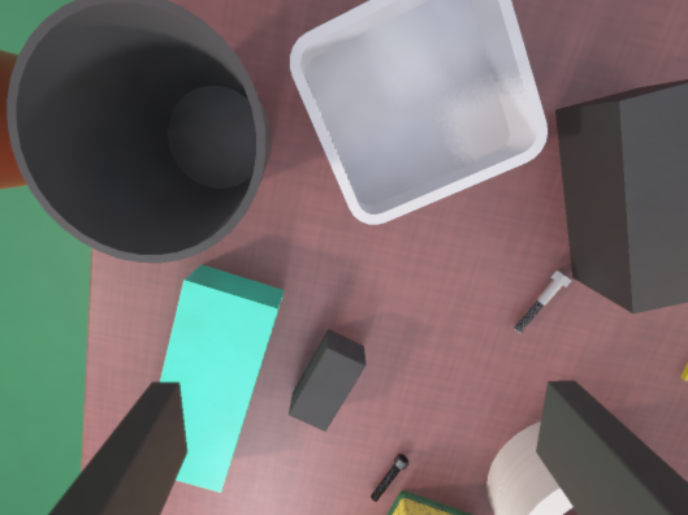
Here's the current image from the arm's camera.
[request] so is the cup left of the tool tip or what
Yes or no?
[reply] yes
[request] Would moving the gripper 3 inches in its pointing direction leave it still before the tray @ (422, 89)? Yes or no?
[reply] yes
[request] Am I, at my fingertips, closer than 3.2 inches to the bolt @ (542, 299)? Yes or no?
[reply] no
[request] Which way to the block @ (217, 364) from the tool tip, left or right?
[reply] left
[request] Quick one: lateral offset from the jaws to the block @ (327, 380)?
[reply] left: 0.3 inches
